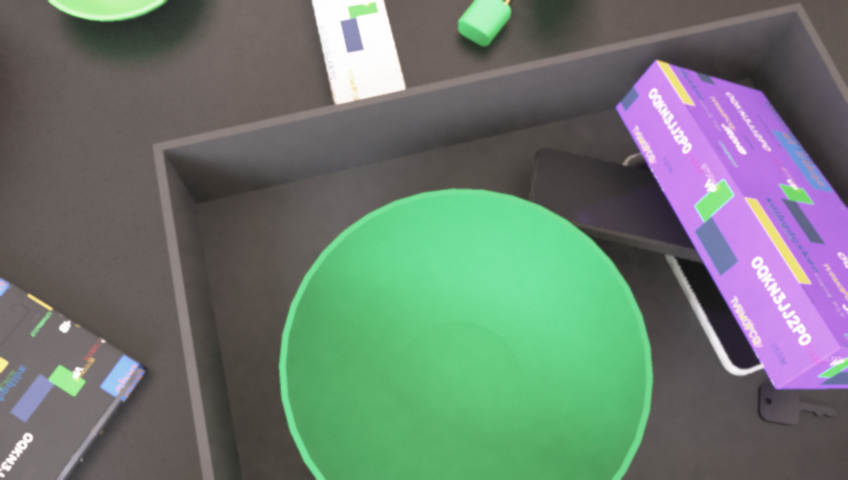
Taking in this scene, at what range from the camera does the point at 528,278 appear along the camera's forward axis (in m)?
0.460

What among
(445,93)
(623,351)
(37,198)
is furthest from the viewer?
(37,198)

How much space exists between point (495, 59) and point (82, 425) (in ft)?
1.168

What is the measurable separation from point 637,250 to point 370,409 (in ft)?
0.643

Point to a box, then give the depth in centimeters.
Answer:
(752, 217), 38.0 centimeters

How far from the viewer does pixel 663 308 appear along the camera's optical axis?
1.575ft

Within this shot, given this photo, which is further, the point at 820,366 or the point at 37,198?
the point at 37,198

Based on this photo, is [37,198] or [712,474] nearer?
[712,474]

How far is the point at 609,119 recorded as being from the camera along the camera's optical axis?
0.531 meters

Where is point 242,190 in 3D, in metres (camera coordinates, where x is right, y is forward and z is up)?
(-0.118, 0.503, 0.032)

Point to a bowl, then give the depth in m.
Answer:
[465, 348], 0.464 m

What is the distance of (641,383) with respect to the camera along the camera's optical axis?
1.299ft

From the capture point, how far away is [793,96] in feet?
1.646

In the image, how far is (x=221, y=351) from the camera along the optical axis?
1.531 ft

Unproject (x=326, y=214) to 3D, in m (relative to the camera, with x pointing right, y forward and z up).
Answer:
(-0.063, 0.502, 0.016)

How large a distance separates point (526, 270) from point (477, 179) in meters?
0.083

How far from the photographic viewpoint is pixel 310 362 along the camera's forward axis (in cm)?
42.2

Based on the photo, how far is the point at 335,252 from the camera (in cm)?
42.0

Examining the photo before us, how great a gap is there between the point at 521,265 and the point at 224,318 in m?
0.183
